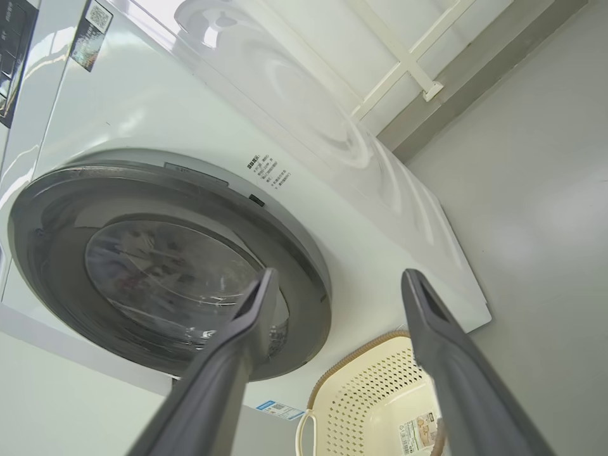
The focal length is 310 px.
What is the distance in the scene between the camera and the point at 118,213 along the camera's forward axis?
41.3 cm

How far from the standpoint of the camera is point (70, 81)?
13.41 inches

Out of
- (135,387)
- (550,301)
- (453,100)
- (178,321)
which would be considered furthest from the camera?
(135,387)

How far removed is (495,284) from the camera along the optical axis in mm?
562

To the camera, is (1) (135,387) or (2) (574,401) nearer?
(2) (574,401)

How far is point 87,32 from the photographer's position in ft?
1.019

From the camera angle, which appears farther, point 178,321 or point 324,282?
point 178,321

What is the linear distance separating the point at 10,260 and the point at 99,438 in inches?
54.82

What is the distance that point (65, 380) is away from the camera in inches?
58.45

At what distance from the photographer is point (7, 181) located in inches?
17.02

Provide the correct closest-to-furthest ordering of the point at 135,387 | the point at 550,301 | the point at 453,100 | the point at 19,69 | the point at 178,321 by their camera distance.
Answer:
the point at 19,69 < the point at 550,301 < the point at 178,321 < the point at 453,100 < the point at 135,387

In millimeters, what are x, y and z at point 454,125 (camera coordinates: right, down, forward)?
(492, -338, 972)

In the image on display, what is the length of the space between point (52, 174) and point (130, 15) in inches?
7.61

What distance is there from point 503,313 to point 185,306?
0.612m

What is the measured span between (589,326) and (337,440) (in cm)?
46.4

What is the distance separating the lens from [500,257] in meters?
0.585

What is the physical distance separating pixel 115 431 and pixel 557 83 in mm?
2167

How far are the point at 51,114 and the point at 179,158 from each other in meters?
0.151

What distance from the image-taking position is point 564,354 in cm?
40.5

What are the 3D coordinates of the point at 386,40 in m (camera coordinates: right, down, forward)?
(0.266, -0.606, 0.968)

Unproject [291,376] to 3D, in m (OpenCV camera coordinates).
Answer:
(-0.028, 0.317, 0.660)

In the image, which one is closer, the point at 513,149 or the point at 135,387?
the point at 513,149

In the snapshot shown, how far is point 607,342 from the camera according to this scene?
368mm
